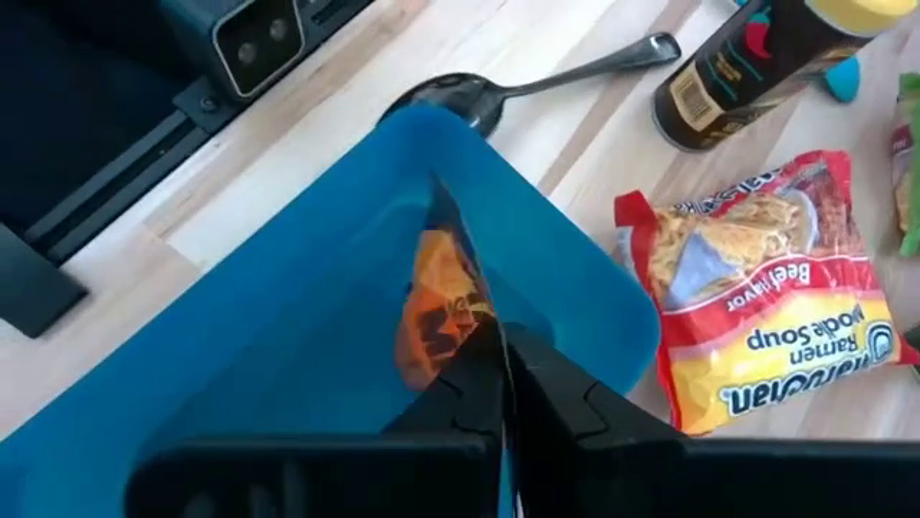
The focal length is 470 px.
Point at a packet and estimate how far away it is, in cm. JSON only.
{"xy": [745, 258], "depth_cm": 20.7}
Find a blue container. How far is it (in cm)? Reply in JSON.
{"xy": [260, 359], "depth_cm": 19.9}
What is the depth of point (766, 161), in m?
0.28
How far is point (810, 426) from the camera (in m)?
0.24
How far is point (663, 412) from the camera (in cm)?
22.9
